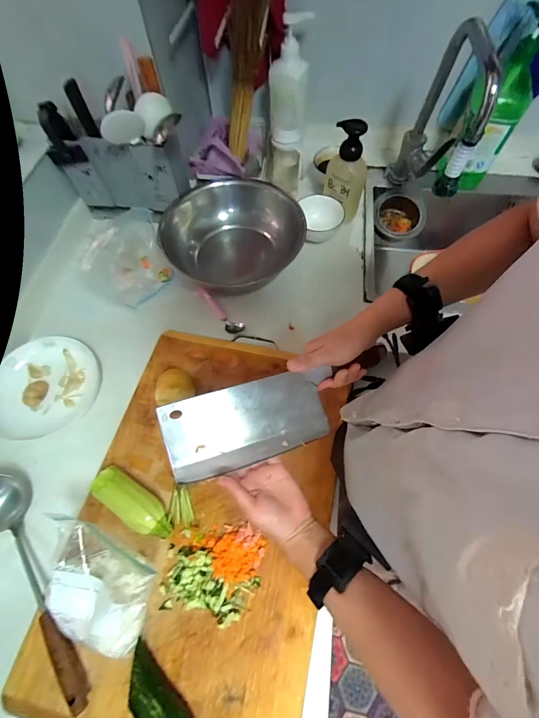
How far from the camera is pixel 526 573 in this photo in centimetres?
16.0

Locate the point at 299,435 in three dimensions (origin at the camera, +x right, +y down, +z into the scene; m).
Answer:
(0.040, 0.100, 0.421)

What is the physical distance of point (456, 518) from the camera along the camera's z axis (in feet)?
0.73

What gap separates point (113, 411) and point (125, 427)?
0.07 meters

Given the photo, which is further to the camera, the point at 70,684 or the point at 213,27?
the point at 213,27

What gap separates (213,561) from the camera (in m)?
0.43

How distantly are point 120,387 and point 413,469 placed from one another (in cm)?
52.9

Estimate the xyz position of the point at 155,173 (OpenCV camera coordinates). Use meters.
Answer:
(-0.228, -0.372, 0.642)

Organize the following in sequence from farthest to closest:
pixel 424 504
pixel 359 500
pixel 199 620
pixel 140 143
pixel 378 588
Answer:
pixel 140 143 > pixel 199 620 > pixel 359 500 > pixel 378 588 > pixel 424 504

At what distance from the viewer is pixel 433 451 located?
27.1cm

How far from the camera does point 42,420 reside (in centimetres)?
55.9

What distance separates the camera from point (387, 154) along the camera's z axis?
861 millimetres

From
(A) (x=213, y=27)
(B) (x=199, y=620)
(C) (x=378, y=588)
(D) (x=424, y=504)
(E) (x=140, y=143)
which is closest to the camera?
(D) (x=424, y=504)

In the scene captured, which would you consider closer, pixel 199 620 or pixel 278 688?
pixel 278 688

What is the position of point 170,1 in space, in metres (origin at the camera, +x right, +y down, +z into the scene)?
(-0.198, -0.715, 0.640)

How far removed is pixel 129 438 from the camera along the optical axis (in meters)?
0.53

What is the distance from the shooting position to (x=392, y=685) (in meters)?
0.26

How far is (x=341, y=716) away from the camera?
94.2 cm

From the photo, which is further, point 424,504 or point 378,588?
point 378,588

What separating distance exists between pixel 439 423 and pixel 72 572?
0.46 meters

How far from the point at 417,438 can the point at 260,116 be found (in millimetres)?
849

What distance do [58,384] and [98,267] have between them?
0.23 m

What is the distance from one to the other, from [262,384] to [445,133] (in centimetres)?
85.3
